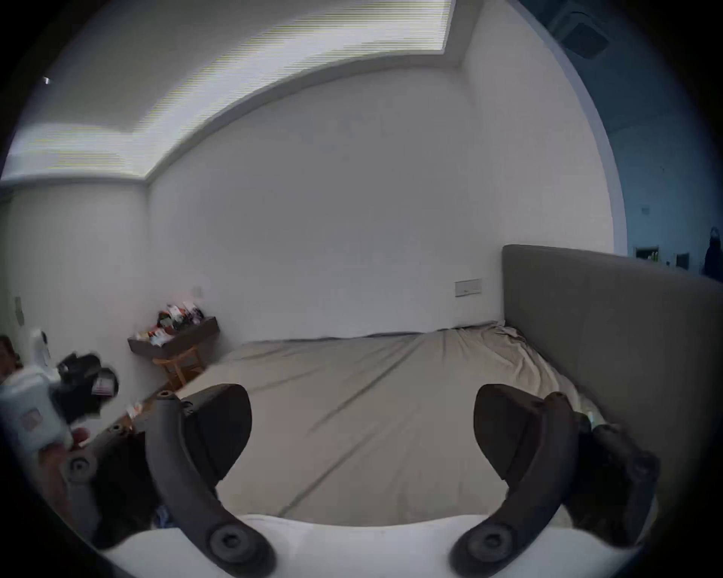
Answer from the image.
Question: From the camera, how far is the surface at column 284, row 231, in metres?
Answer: About 1.341 metres from the camera.

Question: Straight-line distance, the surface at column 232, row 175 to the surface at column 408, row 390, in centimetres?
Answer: I'd say 181.8 centimetres.

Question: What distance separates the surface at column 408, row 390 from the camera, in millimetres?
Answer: I'd estimate 806 millimetres.

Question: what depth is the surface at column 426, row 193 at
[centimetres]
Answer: It's 115.2 centimetres away.

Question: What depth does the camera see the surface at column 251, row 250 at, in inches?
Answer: Close to 55.4 inches.

